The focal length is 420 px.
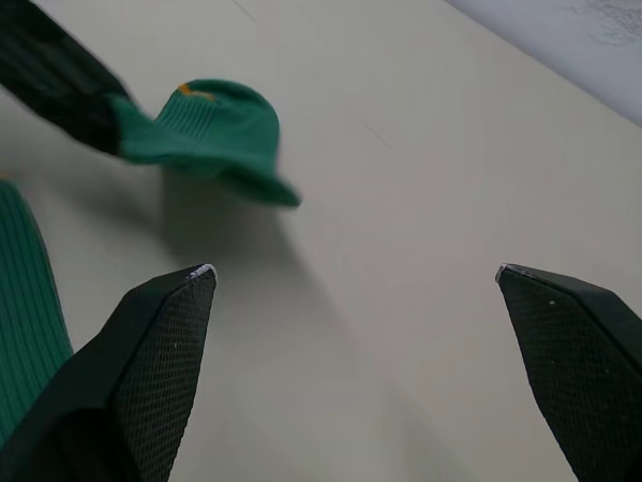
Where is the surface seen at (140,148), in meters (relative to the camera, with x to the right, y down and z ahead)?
(-0.080, -0.041, 0.187)

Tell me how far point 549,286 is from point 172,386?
7.3 centimetres

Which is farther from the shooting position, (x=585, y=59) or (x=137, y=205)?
(x=585, y=59)

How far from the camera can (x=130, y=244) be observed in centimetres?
20.7

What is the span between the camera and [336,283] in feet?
0.743

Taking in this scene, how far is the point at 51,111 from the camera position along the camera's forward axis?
0.173 meters

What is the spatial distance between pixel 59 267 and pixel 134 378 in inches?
6.31

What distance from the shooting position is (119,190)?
0.227 metres

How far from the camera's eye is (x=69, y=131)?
0.180 m

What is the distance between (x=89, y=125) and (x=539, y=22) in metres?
0.640

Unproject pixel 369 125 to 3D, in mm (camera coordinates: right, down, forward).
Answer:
(39, -95, 343)

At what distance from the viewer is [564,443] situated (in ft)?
0.249

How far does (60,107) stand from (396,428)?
19.0 centimetres

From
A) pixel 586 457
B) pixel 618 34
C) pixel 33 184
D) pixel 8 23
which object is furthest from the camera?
pixel 618 34

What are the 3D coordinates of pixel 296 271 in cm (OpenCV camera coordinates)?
(-1.3, 1.6, 22.6)

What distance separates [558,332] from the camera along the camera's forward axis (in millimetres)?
77

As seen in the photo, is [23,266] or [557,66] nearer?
[23,266]

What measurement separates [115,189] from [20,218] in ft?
0.151

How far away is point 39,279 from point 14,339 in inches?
1.11

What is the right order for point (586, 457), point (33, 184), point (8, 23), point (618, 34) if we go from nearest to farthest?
point (586, 457)
point (8, 23)
point (33, 184)
point (618, 34)

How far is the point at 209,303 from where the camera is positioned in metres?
0.101

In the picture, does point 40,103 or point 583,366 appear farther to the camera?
point 40,103

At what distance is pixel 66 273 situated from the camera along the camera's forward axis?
191 millimetres
